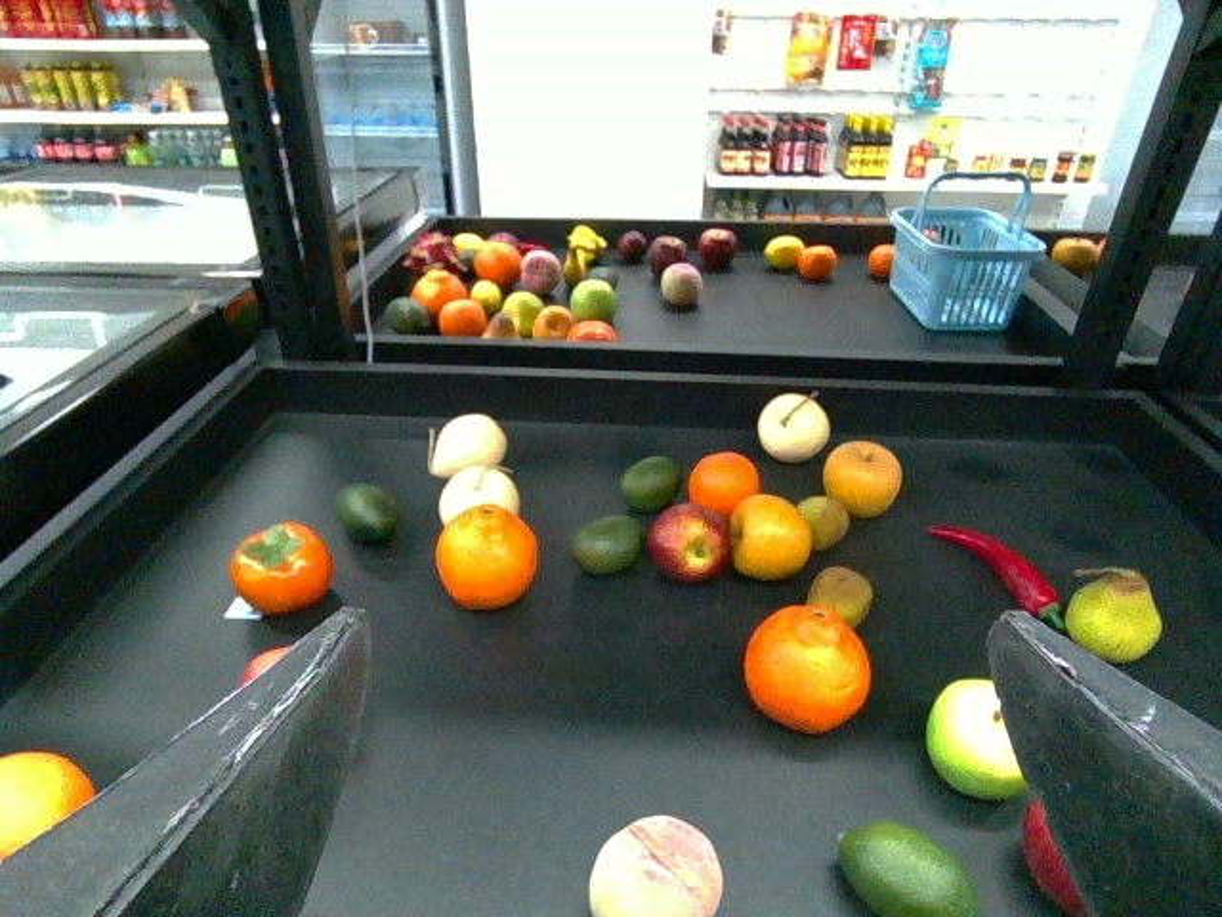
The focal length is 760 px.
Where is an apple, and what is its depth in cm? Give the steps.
Position in the image: (688, 541)
Edges: (662, 514), (720, 572)
Apparent size = sqrt((720 - 662)^2 + (572 - 514)^2) = 82 px
True size: about 8.1 cm
Depth = focal length * true size / apparent size = 760 * 8.1 / 82 = 75.1 cm
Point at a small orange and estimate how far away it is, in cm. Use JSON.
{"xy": [724, 482], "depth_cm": 81.7}
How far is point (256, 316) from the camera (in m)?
1.133
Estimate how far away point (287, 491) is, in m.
0.916
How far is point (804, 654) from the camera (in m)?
0.575
